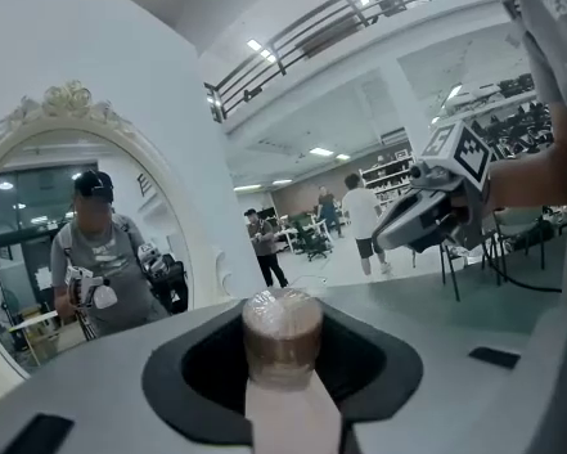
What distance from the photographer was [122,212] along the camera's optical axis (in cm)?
34.3

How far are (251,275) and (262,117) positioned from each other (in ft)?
7.977

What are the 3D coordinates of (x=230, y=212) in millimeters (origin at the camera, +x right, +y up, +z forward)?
(-165, 43, 596)

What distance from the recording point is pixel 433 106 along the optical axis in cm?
271.0

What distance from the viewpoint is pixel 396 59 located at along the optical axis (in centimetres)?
143.5

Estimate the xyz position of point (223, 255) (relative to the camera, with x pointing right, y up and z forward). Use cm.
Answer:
(-15.7, -7.6, 49.6)

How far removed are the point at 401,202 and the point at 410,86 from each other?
2101 mm

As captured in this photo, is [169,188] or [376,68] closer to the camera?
[169,188]

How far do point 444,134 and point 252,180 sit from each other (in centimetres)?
432.4

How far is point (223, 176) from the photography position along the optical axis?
601mm

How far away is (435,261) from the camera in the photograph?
2496 mm

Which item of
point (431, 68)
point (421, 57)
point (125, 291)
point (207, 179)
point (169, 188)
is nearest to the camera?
point (125, 291)

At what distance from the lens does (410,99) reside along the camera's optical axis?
1485 mm

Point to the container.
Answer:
[286,372]

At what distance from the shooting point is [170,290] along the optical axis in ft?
1.312

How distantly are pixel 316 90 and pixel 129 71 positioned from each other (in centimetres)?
217.8

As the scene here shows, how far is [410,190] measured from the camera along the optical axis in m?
0.264

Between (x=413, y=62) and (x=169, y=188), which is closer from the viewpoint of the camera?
(x=169, y=188)
